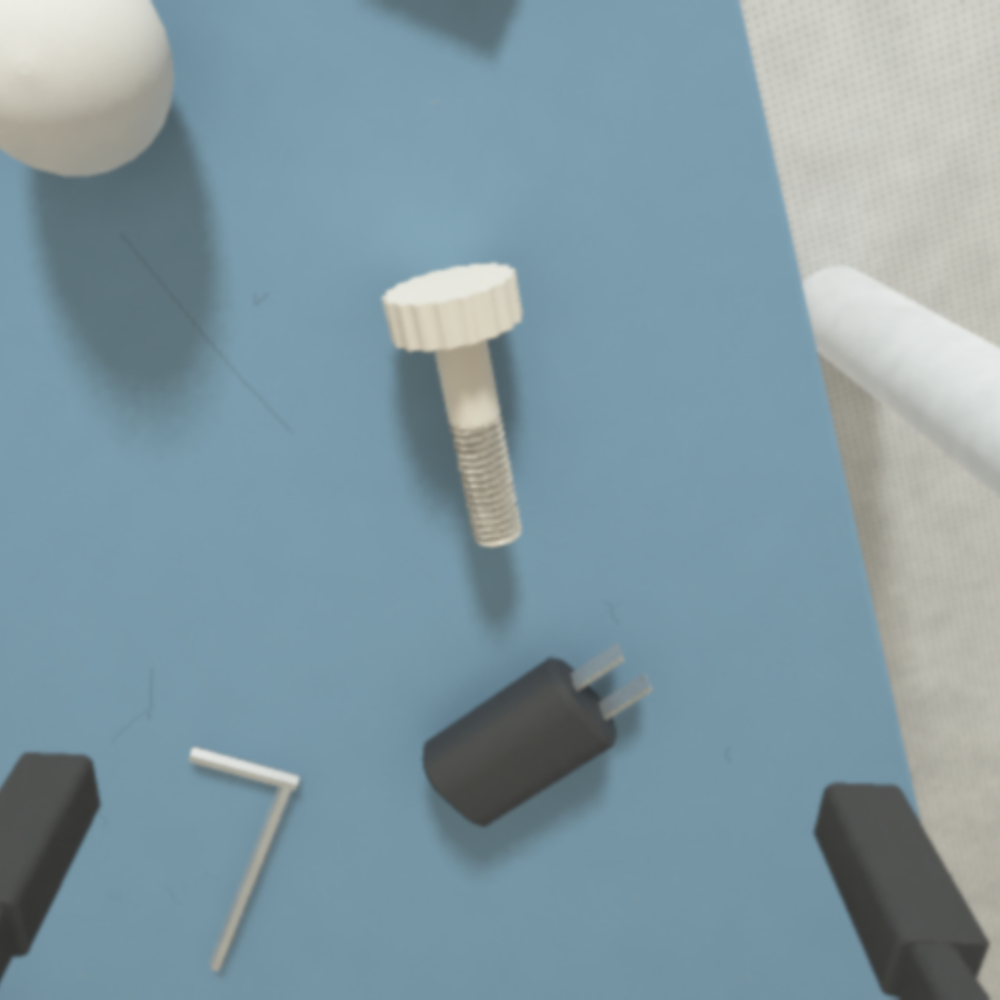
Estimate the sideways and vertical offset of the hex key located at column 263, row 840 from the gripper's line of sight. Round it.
Left by 6 centimetres, then down by 13 centimetres
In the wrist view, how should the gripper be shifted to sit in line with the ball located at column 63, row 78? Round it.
Left by 7 centimetres, then up by 8 centimetres
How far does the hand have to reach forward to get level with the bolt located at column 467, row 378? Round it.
11 centimetres
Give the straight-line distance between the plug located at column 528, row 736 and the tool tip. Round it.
14 centimetres
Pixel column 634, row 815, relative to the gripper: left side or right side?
Right
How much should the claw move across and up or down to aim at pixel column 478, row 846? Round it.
Right by 1 centimetre, then down by 14 centimetres
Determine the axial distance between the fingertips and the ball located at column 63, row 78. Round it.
9 centimetres
